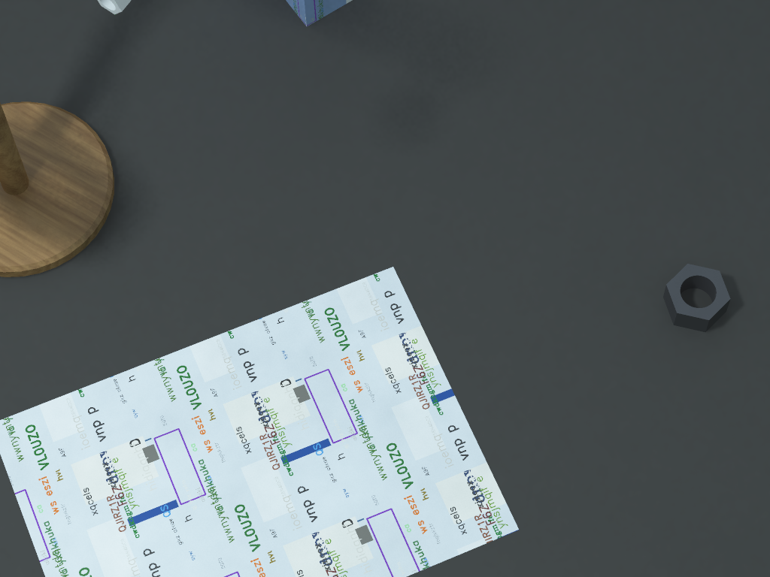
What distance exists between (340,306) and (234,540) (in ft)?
0.598

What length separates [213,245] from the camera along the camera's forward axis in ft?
4.667

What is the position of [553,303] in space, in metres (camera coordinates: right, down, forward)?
(0.116, 0.011, 1.398)

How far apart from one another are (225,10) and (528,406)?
385mm

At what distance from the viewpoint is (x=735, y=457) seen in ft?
4.422

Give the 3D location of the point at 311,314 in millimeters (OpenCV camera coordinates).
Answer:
(-51, 18, 1398)

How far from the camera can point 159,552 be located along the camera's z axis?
4.350 feet

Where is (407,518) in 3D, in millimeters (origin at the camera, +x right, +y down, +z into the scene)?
(15, 151, 1333)

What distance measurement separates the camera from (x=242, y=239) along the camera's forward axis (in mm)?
1424

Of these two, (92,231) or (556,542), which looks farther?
(92,231)

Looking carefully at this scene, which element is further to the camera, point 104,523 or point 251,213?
point 251,213

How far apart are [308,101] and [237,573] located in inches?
14.12

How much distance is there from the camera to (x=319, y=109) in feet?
4.818

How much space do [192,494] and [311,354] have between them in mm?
127

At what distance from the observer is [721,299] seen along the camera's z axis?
1375 mm

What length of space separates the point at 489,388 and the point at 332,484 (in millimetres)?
126

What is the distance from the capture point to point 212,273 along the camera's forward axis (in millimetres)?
1413

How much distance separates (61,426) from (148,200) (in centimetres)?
18.0

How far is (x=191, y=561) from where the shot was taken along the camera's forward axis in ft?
4.340

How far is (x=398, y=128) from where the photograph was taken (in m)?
1.461
